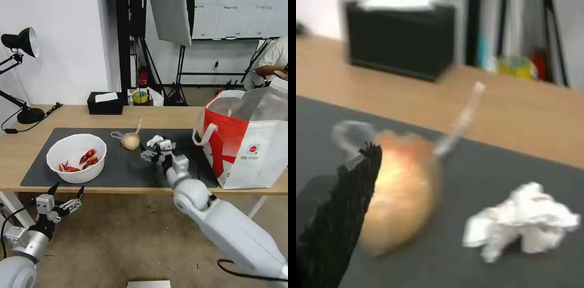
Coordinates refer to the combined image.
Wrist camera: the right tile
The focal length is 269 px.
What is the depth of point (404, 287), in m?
0.208
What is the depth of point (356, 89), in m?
0.462
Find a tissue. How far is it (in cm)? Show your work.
Location: (524, 221)
Edges: (480, 252), (560, 203)
Size in the image = √((560 − 480)² + (252 − 203)²) = 94 px
Real size ≈ 7.6 cm
Distance from the camera = focal length × real size / size in the image = 269 × 7.6 / 94 = 21.7 cm
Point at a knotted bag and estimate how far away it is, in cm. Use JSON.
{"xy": [400, 188], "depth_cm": 22.0}
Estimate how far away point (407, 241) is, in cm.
23.7
